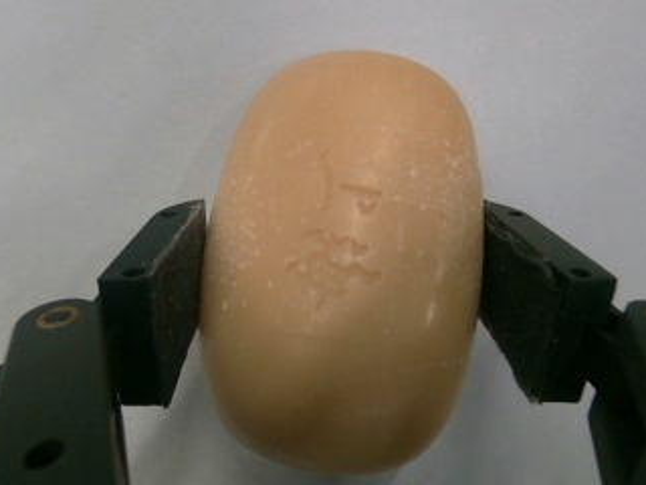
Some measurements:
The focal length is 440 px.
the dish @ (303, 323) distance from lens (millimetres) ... no dish in view
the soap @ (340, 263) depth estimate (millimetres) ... 78
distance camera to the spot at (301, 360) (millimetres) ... 77
